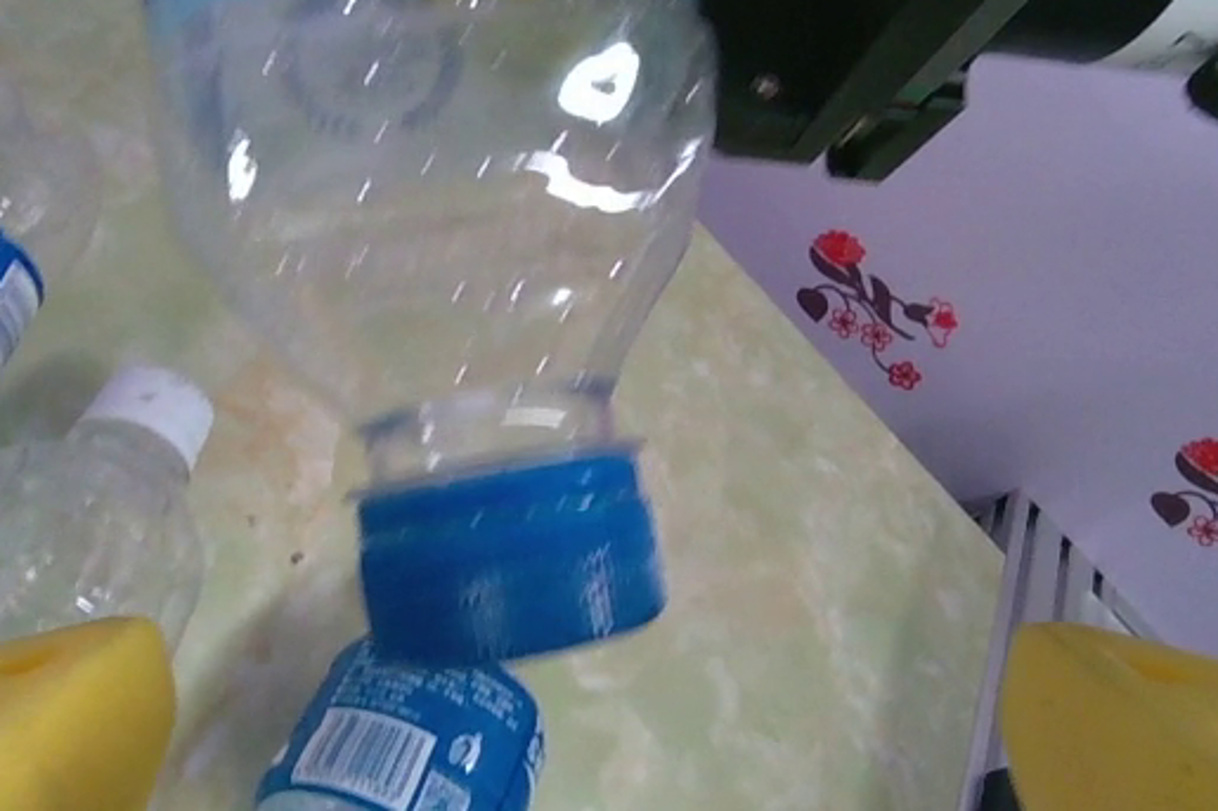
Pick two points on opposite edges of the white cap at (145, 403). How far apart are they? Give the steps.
Real size ≈ 2.8 cm
Edge pixels: (106, 386), (207, 432)
Size in pixels = √((207 - 106)² + (432 - 386)²) = 111 px
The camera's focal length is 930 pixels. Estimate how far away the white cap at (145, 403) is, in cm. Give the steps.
Depth = focal length · real size / size in pixels = 930 · 2.8 / 111 = 23.5 cm
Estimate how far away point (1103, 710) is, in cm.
7.7
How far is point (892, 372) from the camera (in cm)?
60.4
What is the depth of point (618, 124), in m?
0.098
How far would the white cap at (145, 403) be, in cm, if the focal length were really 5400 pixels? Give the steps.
Depth = focal length · real size / size in pixels = 5400 · 2.8 / 111 = 136.2 cm
